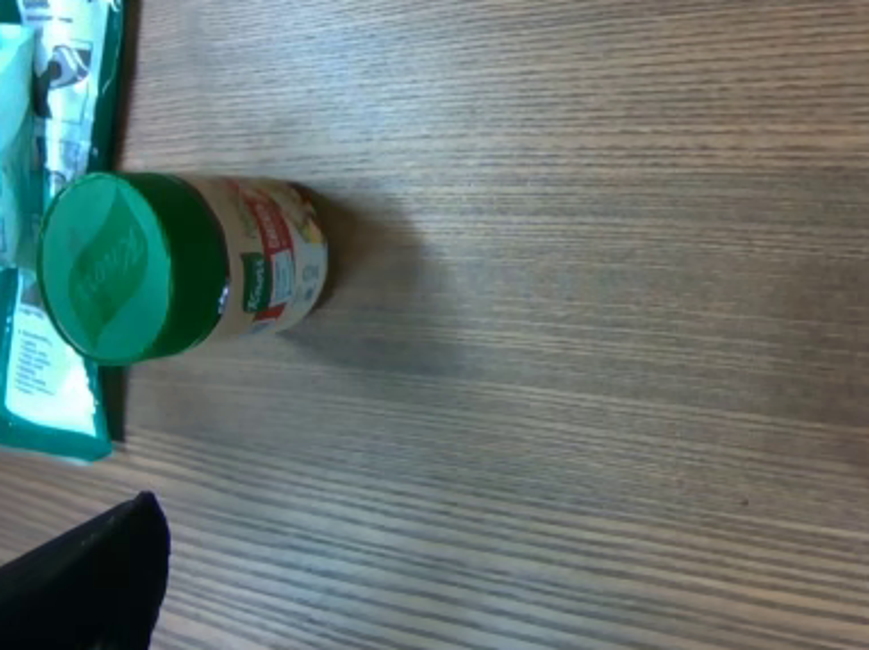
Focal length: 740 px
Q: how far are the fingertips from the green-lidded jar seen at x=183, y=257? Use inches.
7.2
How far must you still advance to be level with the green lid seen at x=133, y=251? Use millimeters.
147
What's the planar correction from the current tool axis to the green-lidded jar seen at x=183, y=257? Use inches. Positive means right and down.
(-4.3, 0.9)
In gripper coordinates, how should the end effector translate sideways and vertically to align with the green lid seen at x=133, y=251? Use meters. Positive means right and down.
(-0.128, 0.023)
